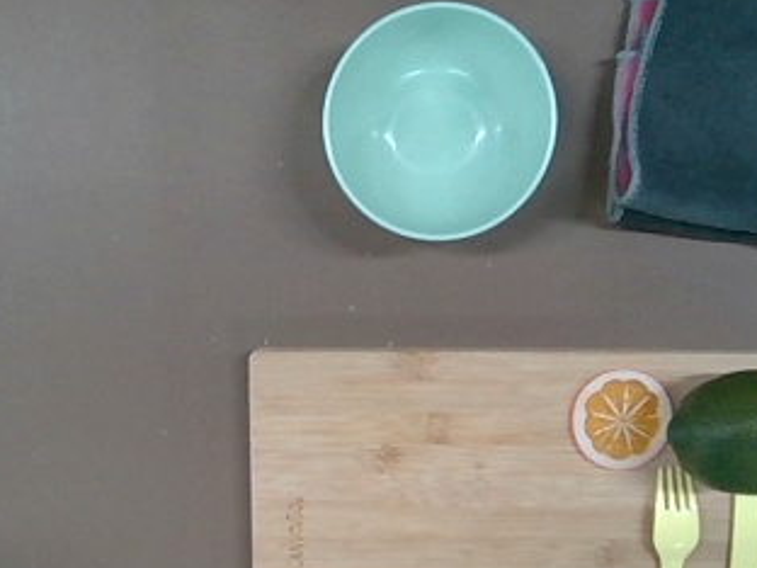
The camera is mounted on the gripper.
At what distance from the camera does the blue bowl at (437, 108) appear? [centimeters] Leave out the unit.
52.7

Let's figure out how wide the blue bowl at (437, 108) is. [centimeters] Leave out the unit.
12.2

